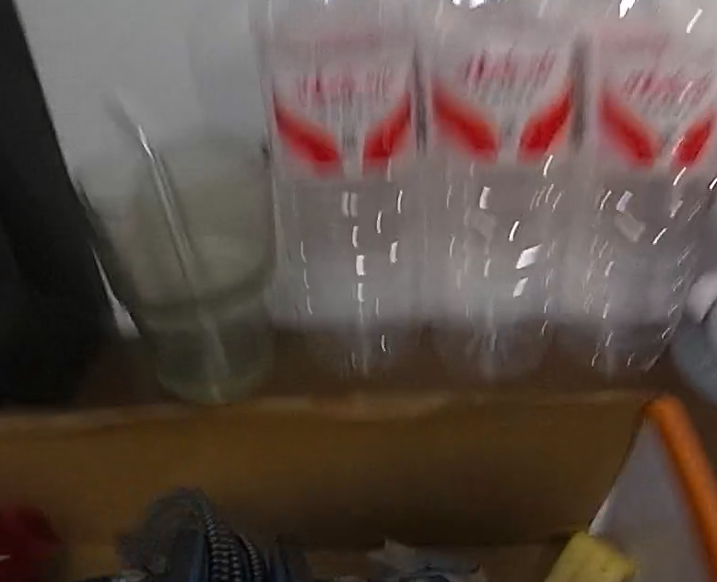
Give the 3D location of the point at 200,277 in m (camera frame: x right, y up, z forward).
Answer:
(-0.069, 0.006, 0.297)

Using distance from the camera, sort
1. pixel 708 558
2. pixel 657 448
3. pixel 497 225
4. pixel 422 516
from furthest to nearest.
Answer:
pixel 497 225, pixel 422 516, pixel 657 448, pixel 708 558

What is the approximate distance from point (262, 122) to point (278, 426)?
0.166 meters

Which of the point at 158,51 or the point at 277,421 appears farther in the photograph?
the point at 158,51

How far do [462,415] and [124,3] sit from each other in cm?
23.6

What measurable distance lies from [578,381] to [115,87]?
10.39 inches

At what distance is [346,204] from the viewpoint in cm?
28.0

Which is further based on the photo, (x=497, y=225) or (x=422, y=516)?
(x=497, y=225)

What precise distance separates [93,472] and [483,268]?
18.4 cm

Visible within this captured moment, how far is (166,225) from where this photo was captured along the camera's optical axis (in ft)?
0.952

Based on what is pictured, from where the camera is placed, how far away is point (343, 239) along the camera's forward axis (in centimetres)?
29.4

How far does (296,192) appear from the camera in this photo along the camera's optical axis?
0.279 meters

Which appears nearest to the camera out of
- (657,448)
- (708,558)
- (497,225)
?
(708,558)

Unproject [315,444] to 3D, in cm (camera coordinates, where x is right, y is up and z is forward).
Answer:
(-1.3, -4.9, 21.4)

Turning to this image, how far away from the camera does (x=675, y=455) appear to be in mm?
183

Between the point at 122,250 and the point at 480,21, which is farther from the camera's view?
the point at 122,250

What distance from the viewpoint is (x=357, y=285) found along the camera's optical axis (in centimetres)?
31.1

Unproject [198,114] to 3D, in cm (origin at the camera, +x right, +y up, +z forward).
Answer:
(-7.4, 8.7, 31.8)

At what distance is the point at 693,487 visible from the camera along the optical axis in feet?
0.560

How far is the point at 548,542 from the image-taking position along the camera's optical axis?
23.2 cm

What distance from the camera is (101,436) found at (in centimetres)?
21.6

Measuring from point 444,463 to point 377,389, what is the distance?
0.108 metres

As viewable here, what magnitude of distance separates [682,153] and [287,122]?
158 millimetres
